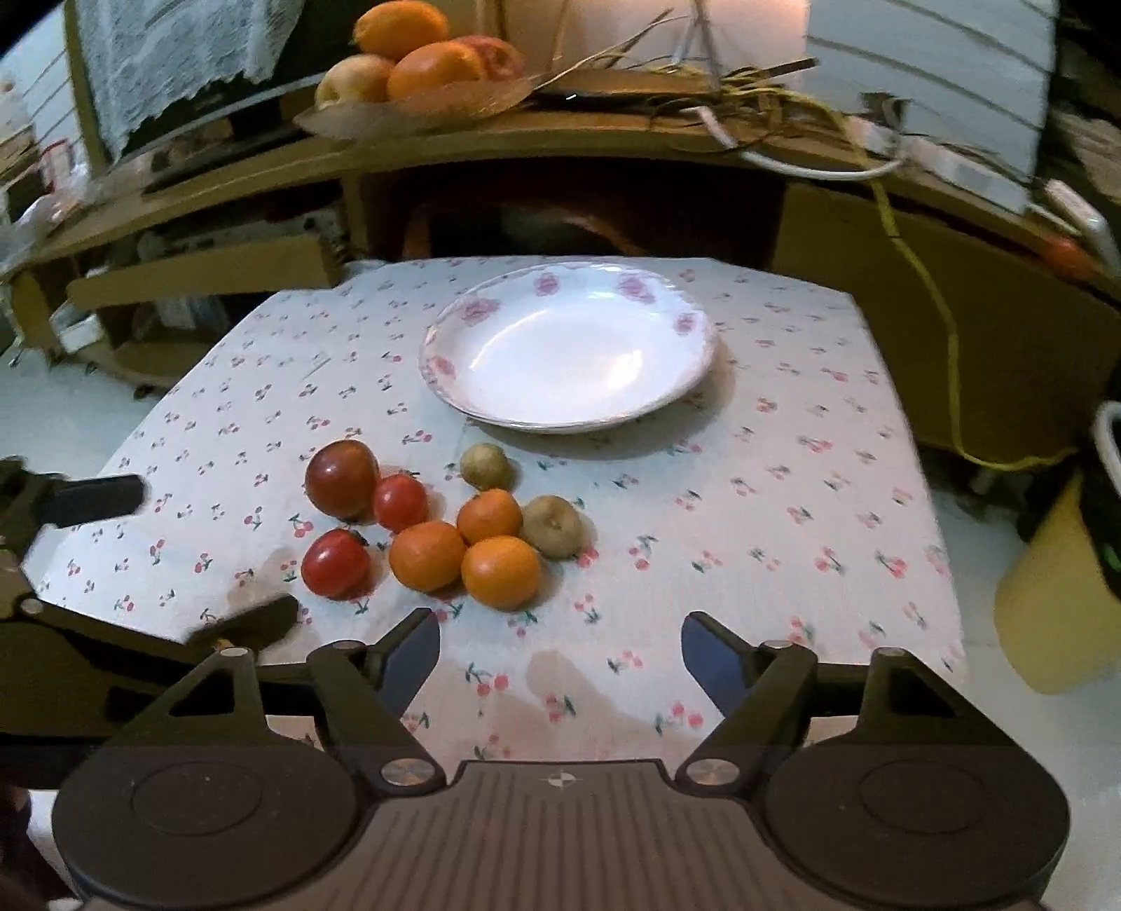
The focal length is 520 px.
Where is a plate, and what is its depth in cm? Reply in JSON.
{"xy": [448, 364], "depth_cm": 31.9}
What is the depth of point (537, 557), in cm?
22.4
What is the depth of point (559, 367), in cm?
33.0
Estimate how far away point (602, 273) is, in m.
0.363
